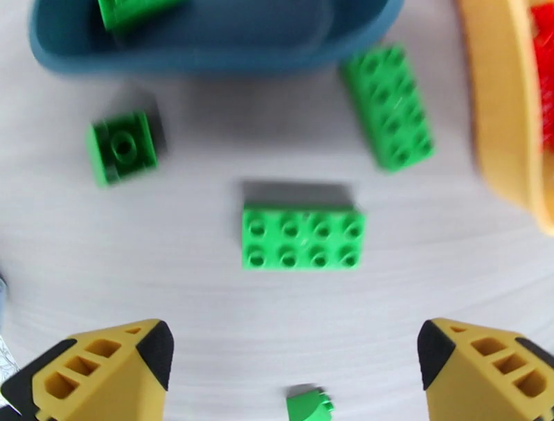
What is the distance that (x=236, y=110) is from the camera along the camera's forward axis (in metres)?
0.144

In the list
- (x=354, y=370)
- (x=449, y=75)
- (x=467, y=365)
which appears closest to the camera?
(x=467, y=365)

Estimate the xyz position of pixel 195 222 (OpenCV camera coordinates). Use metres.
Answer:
(-0.050, 0.010, 0.156)

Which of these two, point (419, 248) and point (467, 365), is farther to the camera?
point (419, 248)

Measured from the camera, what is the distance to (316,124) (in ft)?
0.491

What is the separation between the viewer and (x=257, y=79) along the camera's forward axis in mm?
141

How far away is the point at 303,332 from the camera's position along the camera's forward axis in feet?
0.595

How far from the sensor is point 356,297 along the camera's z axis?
0.586 ft

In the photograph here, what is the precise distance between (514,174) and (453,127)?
0.172 ft

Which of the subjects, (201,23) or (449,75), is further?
(449,75)

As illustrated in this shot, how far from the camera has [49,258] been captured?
151 mm

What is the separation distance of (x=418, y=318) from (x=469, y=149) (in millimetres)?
127

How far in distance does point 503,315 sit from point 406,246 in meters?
0.168

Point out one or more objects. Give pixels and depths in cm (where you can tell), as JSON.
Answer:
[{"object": "dark teal container", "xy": [208, 49]}, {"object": "bench", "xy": [208, 305], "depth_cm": 16.9}, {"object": "green eight-stud lego", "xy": [302, 238], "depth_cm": 14.2}]

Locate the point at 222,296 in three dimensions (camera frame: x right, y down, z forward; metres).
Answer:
(-0.039, 0.055, 0.169)

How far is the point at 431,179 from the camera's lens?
0.539 ft

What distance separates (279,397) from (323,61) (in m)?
0.233

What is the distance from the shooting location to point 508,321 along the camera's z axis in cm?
21.5
